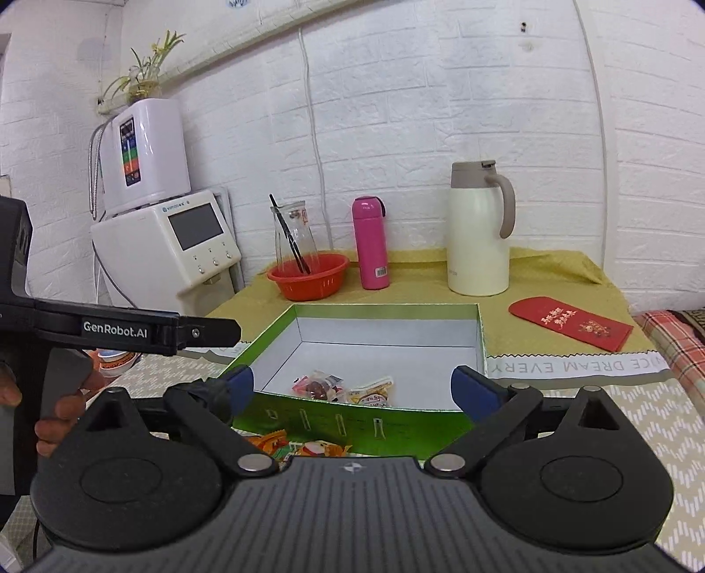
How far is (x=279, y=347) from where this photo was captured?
18.39 inches

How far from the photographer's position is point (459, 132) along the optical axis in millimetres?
629

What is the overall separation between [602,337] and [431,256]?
42.9 cm

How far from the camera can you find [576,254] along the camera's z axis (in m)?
0.617

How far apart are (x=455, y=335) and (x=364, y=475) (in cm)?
42.1

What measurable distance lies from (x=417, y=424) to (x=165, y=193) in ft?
2.597

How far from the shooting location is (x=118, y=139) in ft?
2.160

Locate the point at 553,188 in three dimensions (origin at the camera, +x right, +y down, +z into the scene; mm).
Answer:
(436, -213, 600)

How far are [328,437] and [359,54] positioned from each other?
75.8 centimetres

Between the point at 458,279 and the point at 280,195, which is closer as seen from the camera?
the point at 458,279

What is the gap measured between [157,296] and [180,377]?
0.416m

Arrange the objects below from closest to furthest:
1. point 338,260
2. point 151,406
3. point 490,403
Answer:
point 151,406 < point 490,403 < point 338,260

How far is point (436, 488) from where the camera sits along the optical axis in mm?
49

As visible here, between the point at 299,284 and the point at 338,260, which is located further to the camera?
the point at 338,260

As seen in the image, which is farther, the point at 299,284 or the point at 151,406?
the point at 299,284

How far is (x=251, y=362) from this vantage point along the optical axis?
39.9 cm

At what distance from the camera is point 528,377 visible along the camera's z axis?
0.361m

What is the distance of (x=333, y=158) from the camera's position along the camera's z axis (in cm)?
74.2

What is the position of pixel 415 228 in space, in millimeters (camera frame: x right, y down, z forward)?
(142, -133, 741)

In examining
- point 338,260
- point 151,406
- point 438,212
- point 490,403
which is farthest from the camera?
point 338,260

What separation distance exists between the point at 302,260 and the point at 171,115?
554 mm

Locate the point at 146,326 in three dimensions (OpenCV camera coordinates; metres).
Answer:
(-0.105, 0.020, 0.142)

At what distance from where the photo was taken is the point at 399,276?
0.765m
